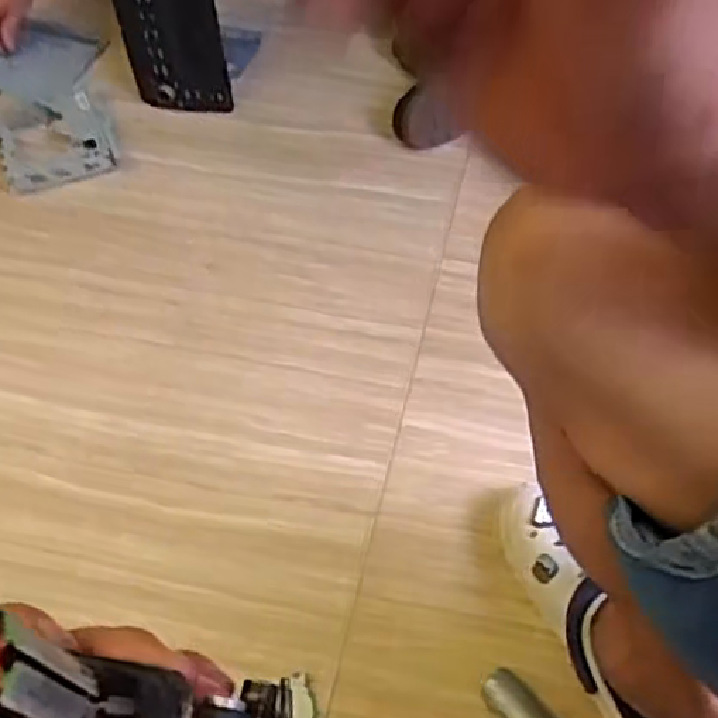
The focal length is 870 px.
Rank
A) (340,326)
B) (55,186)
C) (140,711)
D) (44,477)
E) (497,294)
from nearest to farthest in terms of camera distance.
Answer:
(140,711) → (497,294) → (44,477) → (340,326) → (55,186)

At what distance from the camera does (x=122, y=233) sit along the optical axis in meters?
1.011

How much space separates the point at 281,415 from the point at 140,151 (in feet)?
1.346

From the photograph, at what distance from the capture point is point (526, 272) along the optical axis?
354 millimetres

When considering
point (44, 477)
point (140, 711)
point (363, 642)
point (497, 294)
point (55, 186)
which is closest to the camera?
point (140, 711)

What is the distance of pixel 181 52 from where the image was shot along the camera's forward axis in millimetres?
1058

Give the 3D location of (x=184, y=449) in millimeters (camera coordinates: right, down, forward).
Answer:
(-168, 88, 851)

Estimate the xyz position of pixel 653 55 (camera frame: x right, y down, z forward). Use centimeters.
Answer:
(6.2, -6.4, 18.3)

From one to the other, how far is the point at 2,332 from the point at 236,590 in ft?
1.242

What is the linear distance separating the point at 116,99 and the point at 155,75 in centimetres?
7.5

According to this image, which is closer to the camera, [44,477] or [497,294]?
[497,294]

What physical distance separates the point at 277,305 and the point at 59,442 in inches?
10.10

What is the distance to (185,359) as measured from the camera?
2.999ft

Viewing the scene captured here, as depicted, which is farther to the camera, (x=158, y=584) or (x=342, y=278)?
(x=342, y=278)

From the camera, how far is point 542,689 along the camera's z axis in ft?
2.309

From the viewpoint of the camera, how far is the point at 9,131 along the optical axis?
1086 mm

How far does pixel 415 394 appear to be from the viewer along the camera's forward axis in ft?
2.887

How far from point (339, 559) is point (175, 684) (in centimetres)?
59.6

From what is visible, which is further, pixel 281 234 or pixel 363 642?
pixel 281 234

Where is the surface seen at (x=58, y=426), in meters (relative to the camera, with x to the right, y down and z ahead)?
(-0.292, 0.067, 0.868)

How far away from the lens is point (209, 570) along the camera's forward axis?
77.5cm

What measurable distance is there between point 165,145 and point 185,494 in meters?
0.466

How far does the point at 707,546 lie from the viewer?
0.360 m
